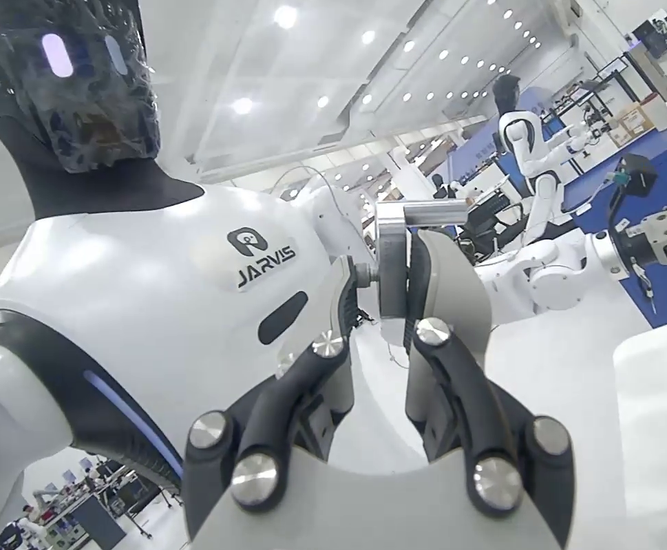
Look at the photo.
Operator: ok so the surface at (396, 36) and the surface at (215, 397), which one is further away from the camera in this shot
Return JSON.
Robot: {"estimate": "surface at (396, 36)"}
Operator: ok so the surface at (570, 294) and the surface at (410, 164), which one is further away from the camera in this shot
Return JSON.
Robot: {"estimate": "surface at (410, 164)"}
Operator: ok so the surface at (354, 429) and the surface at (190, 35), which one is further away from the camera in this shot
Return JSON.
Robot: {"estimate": "surface at (190, 35)"}
